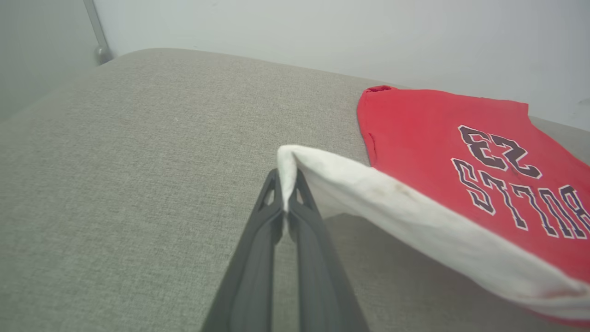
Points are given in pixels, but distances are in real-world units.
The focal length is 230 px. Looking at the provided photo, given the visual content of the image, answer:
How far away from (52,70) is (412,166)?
788 mm

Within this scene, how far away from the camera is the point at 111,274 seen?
0.14 m

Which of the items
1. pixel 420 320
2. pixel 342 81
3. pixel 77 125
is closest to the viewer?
pixel 420 320

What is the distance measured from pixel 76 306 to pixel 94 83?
28.1cm

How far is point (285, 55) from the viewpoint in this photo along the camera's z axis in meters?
0.61

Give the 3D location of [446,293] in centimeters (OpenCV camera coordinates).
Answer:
(10.9, 9.6, 15.6)

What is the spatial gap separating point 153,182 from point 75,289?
0.08 metres

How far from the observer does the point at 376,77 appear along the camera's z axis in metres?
0.62

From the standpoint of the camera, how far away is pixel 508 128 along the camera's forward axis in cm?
32.9

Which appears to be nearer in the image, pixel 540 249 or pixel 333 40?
pixel 540 249

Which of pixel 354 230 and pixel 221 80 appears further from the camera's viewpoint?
pixel 221 80

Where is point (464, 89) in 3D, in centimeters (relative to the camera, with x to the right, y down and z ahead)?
(47.8, -19.5, 61.5)

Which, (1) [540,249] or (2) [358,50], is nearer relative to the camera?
(1) [540,249]

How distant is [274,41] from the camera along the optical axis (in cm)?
59.3

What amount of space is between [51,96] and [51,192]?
6.81 inches

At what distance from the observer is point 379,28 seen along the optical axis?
548 millimetres

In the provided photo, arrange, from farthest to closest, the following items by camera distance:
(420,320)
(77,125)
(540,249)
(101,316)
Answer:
(77,125), (540,249), (420,320), (101,316)

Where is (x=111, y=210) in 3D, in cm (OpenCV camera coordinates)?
(-13.5, 3.9, 16.2)

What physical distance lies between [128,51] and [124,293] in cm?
76.4

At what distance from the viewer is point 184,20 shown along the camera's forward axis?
0.58 meters

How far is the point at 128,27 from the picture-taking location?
60.9cm

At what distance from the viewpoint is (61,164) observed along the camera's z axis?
184 millimetres

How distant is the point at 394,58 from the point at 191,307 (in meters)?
0.66
